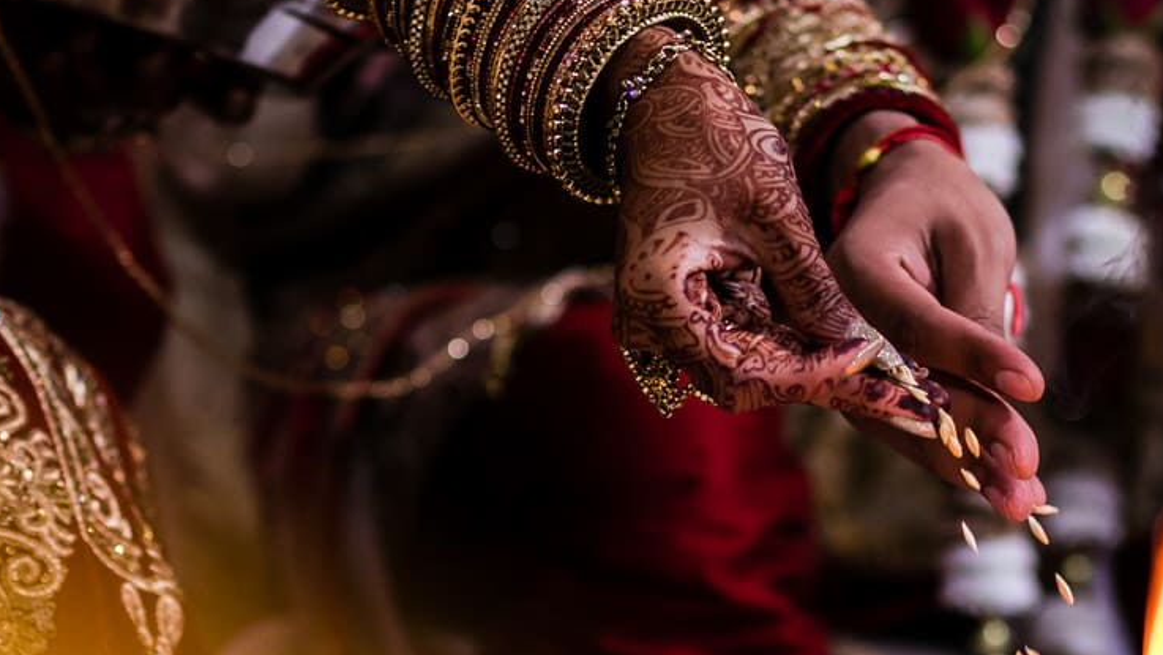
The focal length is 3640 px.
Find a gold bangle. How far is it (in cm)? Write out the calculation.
Position in the image: (583, 98)
Edge pixels: (560, 187), (609, 8)
Span in pixels = √((609 - 560)² + (187 - 8)²) = 186 px
Real span ≈ 5.8 cm
Depth = focal length × real span / span in pixels = 3640 × 5.8 / 186 = 113.5 cm
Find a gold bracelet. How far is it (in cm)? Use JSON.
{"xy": [586, 86], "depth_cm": 112.8}
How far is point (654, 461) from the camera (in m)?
1.694
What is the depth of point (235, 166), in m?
2.013
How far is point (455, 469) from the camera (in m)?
1.753
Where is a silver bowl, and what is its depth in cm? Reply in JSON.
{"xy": [79, 19], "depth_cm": 136.2}
